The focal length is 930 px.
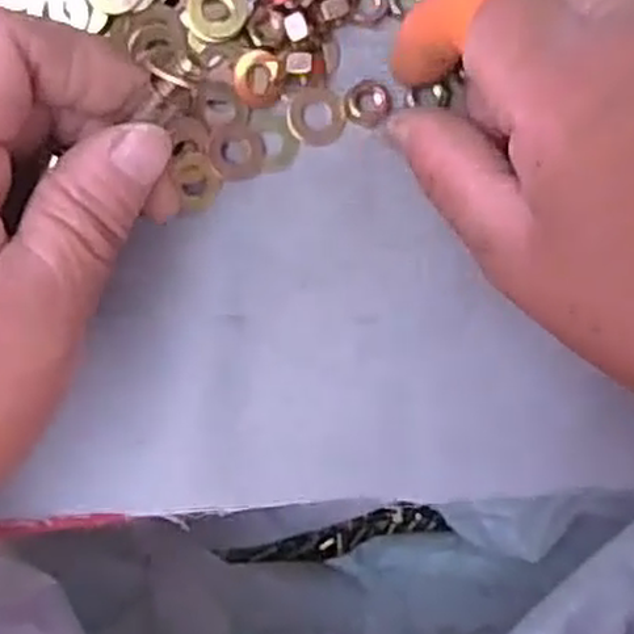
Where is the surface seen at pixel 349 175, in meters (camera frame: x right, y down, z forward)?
(0.009, -0.041, 0.271)

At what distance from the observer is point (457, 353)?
277 mm

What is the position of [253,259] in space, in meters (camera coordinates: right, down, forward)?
(-0.018, -0.017, 0.266)

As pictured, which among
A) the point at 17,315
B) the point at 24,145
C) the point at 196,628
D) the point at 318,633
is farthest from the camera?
the point at 318,633

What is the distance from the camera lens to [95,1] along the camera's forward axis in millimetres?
251

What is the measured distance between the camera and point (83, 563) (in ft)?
1.675

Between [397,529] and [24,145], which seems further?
[397,529]

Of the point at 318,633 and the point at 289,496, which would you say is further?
the point at 318,633

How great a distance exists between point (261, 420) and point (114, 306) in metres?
0.053

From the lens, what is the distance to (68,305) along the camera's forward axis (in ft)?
0.659

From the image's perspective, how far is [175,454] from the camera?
260 millimetres

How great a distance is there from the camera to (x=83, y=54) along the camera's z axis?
207mm

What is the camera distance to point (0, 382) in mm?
191

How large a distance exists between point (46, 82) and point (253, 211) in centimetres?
7.9

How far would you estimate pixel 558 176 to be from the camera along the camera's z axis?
215 mm

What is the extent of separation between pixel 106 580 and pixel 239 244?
30.9 cm

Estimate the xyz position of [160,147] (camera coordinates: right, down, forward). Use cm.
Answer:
(-3.6, -3.9, 21.6)

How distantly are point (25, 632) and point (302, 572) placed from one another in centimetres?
39.1

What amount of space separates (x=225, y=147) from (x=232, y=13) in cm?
3.7

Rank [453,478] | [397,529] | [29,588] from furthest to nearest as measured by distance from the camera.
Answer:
[397,529] → [29,588] → [453,478]

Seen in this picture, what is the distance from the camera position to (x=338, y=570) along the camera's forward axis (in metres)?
0.722

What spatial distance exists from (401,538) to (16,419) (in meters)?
0.583

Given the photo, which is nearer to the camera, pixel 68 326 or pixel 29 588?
pixel 68 326
